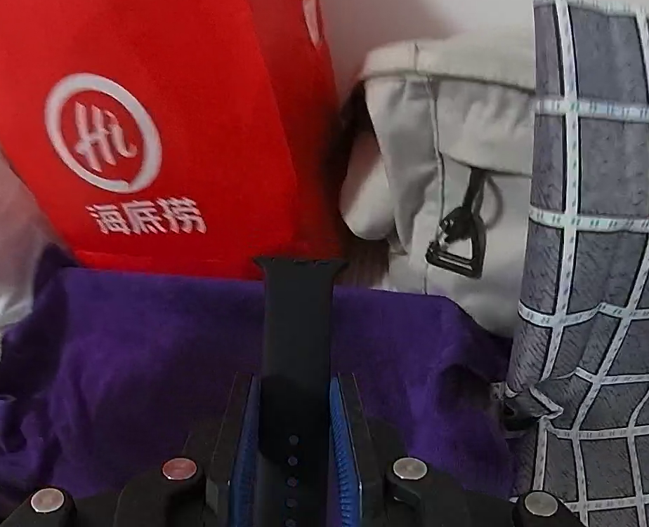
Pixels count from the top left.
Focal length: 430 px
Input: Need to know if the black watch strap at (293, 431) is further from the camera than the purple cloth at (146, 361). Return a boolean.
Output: false
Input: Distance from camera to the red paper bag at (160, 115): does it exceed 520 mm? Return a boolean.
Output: false
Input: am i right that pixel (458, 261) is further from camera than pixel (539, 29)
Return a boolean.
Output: true
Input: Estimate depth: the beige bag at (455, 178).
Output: roughly 223 mm
